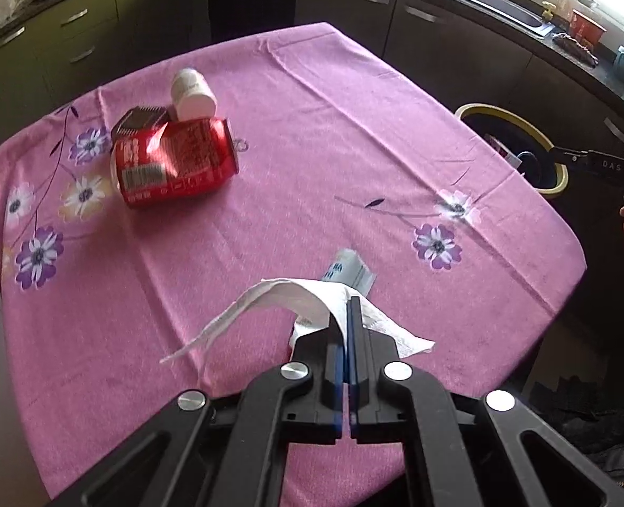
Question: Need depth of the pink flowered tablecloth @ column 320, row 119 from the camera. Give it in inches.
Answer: Around 14.2 inches.

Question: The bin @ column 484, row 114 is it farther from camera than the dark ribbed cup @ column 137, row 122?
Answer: Yes.

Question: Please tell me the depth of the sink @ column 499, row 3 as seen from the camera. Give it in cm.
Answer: Around 73.3 centimetres.

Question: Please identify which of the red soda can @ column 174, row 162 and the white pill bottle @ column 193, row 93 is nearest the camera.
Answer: The red soda can.

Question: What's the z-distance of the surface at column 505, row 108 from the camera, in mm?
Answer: Around 687 millimetres.

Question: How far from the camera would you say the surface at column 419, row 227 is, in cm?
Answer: Around 28.7 centimetres.

